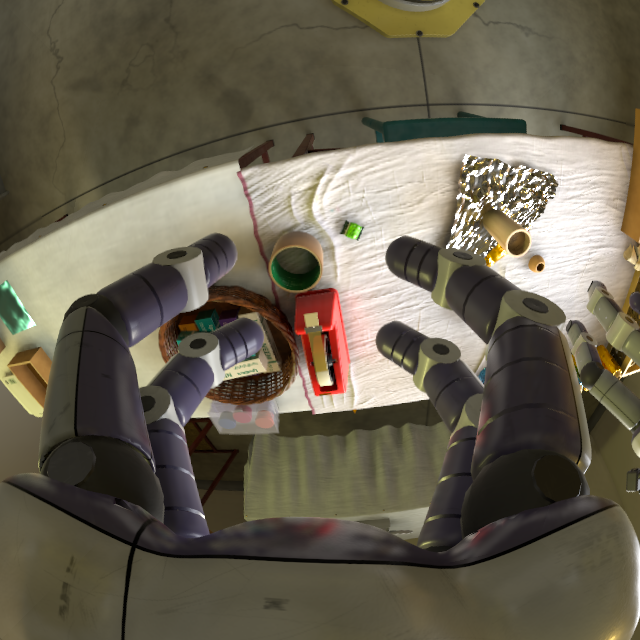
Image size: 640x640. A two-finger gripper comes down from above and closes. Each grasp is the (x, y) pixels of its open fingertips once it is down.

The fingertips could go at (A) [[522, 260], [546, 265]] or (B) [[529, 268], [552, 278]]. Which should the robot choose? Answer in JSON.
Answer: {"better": "A", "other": "finger_hits_object"}

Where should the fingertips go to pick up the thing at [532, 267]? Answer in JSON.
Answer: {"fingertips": [[522, 256], [547, 267]]}

